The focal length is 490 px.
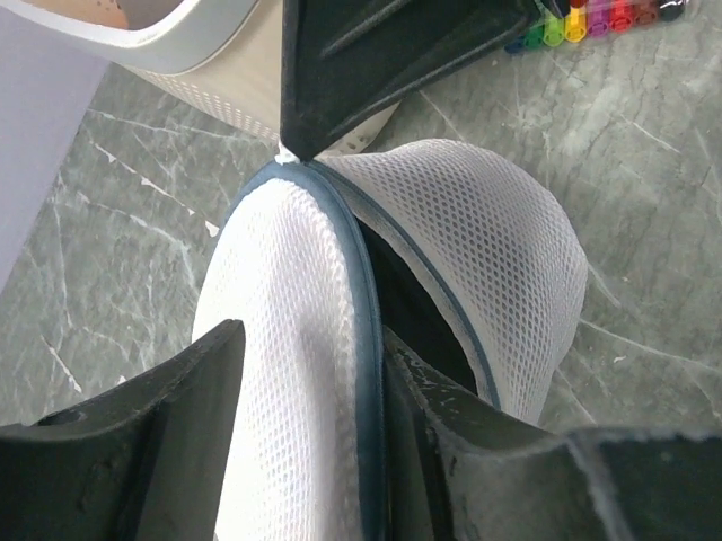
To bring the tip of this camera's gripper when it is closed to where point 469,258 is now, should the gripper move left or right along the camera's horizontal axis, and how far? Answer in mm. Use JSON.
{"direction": "right", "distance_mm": 53}

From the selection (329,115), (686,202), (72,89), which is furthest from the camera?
(72,89)

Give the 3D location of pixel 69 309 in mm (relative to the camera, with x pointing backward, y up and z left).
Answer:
(-521, -44, 327)

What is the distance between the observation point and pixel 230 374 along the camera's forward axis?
0.435ft

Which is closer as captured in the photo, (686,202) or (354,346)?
(354,346)

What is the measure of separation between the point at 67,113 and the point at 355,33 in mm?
573

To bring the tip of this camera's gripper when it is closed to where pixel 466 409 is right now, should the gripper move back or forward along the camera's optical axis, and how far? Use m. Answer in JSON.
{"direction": "back", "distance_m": 0.065}

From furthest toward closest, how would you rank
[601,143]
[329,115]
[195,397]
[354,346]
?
[601,143] > [329,115] > [354,346] > [195,397]

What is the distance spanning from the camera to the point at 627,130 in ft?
0.999

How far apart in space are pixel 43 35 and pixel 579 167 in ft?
1.828

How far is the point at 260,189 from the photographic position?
17.3cm

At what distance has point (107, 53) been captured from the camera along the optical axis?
0.246 m

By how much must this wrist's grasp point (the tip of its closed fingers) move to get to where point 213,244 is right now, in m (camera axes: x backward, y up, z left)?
(-0.291, 0.043, 0.119)

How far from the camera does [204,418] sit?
10.4 cm

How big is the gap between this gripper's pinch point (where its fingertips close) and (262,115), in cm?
20.1

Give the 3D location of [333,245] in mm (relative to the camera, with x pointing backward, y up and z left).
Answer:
(-139, 7, 8)

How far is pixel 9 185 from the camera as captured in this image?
1.800 feet

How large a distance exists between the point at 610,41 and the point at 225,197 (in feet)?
1.049

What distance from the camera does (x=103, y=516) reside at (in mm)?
58

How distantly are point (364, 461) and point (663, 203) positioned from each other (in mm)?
257

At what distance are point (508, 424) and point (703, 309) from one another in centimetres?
25.3

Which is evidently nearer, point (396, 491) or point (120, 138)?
point (396, 491)

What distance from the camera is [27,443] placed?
4.1 centimetres

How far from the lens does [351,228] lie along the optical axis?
138 mm

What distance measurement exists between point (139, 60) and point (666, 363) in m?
0.318

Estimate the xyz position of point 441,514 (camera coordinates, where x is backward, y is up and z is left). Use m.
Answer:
(-0.064, -0.032, -0.010)
